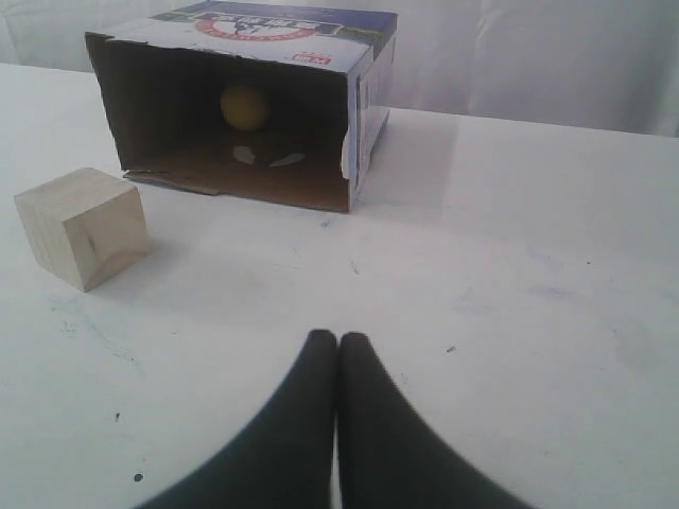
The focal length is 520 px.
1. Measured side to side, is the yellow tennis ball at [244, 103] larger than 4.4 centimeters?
yep
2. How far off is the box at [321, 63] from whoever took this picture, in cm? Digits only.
43.2
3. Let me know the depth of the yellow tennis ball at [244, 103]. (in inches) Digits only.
24.0
